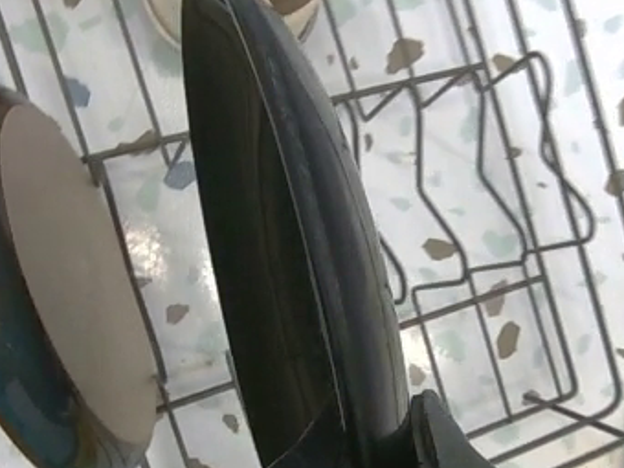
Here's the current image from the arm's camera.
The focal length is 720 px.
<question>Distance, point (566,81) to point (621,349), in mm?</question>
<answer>152mm.</answer>
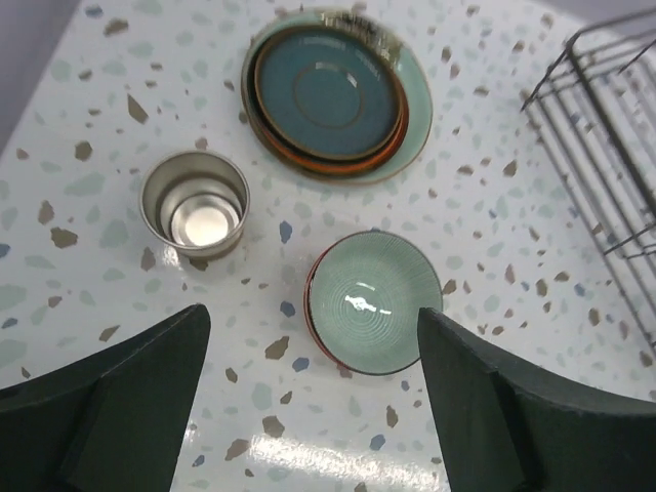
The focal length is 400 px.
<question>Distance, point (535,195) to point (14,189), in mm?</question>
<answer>521mm.</answer>
